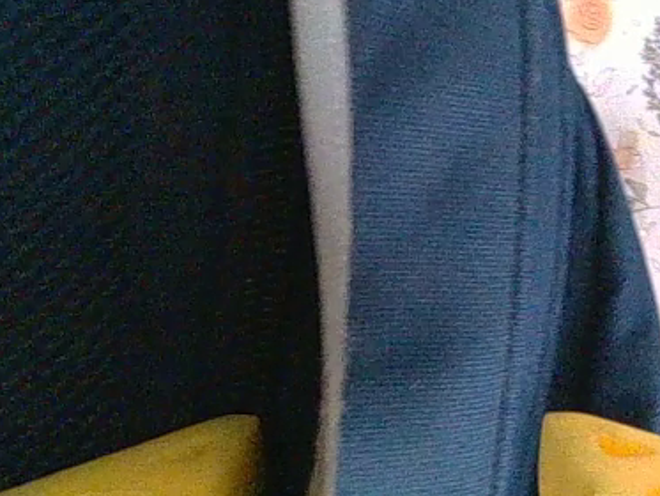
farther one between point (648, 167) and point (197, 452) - Point (648, 167).
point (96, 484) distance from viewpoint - 3.0 inches.
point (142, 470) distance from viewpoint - 3.1 inches.
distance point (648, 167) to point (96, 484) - 11.8 inches.
